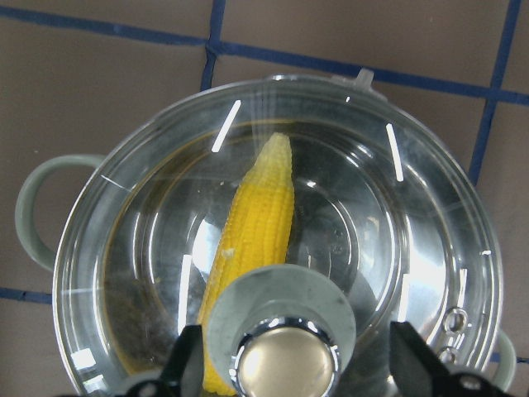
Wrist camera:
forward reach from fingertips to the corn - 8.9 cm.
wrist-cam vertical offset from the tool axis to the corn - 2.5 cm up.
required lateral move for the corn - Left.
